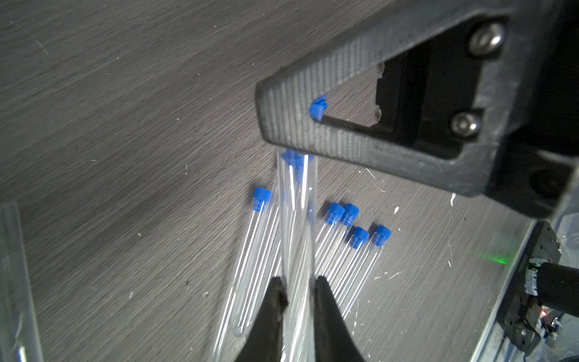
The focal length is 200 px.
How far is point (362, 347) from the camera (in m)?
0.222
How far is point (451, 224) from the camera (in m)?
0.289
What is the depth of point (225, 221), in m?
0.184
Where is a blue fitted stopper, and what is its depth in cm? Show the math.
Position in the image: (262, 195)
Endpoints: (257, 211), (264, 188)
Size in the image = sqrt((264 - 257)**2 + (211 - 188)**2) = 24 px
True size ~ 2.1 cm
Distance = focal length * true size / size in the image = 200 * 2.1 / 24 = 17.5 cm
